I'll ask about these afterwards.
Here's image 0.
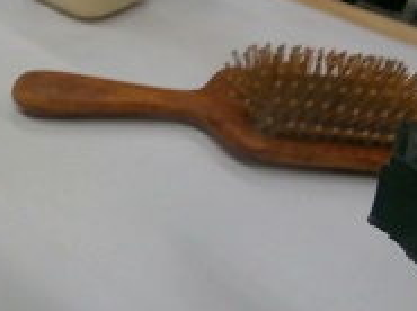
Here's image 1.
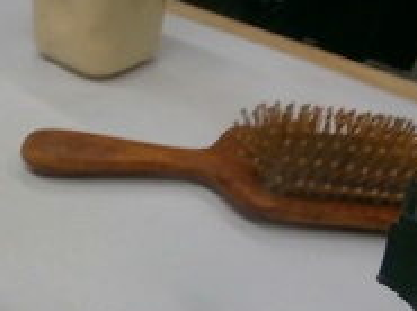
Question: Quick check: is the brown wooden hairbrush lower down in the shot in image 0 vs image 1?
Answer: no

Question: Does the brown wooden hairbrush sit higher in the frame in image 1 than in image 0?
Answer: no

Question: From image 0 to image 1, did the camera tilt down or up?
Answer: up

